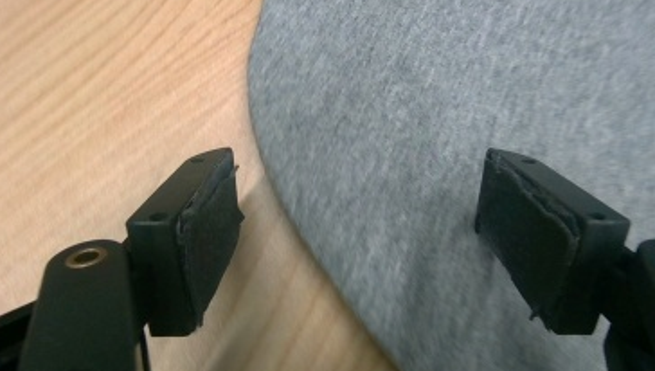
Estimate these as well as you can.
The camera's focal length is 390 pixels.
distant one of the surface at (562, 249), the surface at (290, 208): surface at (290, 208)
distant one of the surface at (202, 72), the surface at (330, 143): surface at (202, 72)
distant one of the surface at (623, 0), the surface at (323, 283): surface at (623, 0)
